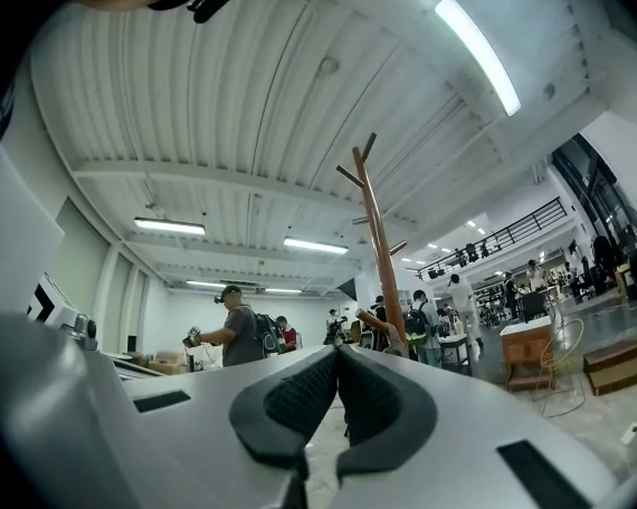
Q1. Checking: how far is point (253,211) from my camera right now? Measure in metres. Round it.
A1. About 2.67 m from the camera.

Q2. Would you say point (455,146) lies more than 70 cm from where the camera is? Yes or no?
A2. yes

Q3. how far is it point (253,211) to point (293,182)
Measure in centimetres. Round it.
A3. That's roughly 91 cm.

